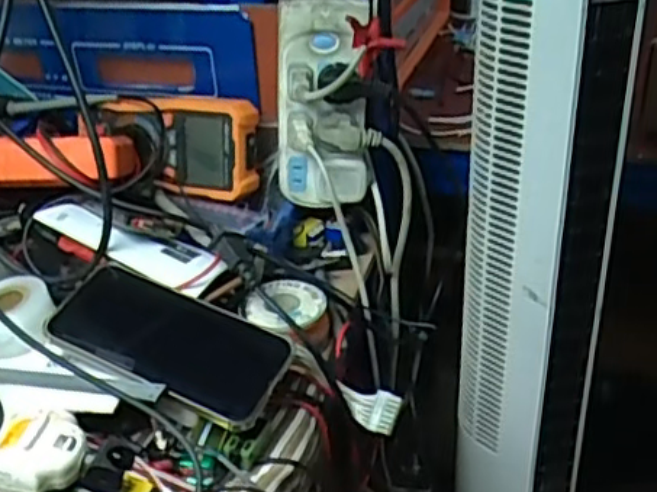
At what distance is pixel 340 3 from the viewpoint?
2.050 feet

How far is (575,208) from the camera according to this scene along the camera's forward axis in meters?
0.657

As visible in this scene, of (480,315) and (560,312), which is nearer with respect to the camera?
(560,312)

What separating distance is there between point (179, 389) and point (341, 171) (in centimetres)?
24.3

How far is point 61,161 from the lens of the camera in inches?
24.73

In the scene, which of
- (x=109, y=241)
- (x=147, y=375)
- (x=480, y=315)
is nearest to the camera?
(x=147, y=375)

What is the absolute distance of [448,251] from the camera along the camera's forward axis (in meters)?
1.092

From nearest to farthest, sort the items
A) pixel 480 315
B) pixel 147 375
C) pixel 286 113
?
pixel 147 375 → pixel 286 113 → pixel 480 315

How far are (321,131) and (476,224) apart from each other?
17.2 centimetres

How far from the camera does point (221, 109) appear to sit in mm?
680

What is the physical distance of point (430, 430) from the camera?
1141mm

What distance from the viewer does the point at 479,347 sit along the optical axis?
0.802m

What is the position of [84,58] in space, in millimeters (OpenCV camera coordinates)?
(-216, -166, 734)

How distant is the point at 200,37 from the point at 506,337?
1.258ft

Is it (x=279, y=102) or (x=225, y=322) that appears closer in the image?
(x=225, y=322)

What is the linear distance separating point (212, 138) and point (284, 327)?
183 mm

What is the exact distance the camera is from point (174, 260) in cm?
62.6

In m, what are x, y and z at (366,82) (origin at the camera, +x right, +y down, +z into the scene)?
(0.029, -0.128, 0.652)

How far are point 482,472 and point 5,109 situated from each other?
1.925 ft

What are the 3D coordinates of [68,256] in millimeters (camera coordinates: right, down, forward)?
(-200, 8, 641)

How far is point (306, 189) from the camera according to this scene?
2.332ft

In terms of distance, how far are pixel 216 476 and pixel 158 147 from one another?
11.94 inches

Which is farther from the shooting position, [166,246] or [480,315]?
[480,315]
